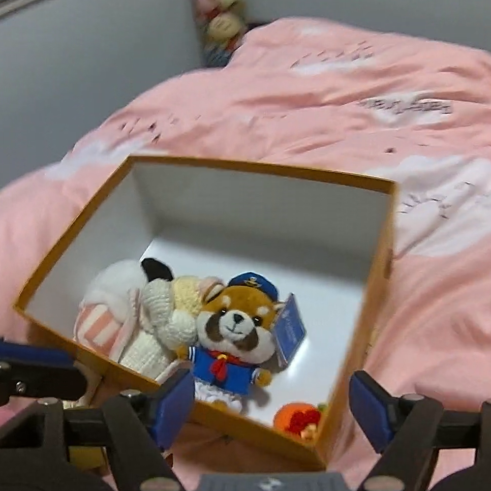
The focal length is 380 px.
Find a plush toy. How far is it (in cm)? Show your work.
Position in the image: (235, 340)
Edges: (196, 320), (270, 358)
Size in the image = √((270 - 196)² + (358 - 320)²) = 83 px
Physical size ≈ 6.8 cm
Distance from the camera = focal length · physical size / size in the image = 380 · 6.8 / 83 = 31.1 cm
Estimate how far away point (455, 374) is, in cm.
22.3
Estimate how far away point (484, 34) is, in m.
1.287
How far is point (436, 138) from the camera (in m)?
0.518
